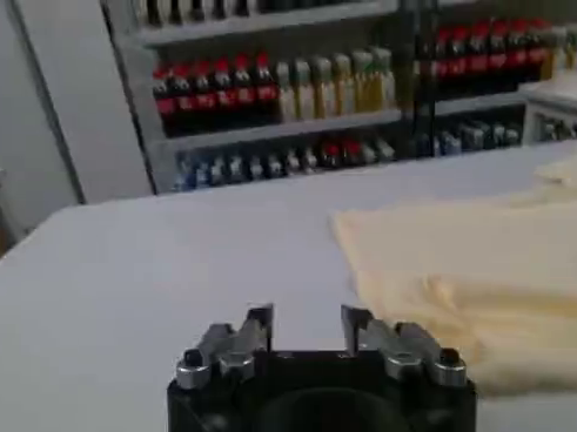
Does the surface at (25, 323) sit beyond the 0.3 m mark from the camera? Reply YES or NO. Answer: YES
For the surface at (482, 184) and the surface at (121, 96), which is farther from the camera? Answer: the surface at (121, 96)
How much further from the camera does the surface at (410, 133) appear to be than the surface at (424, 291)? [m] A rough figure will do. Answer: 1.0 m
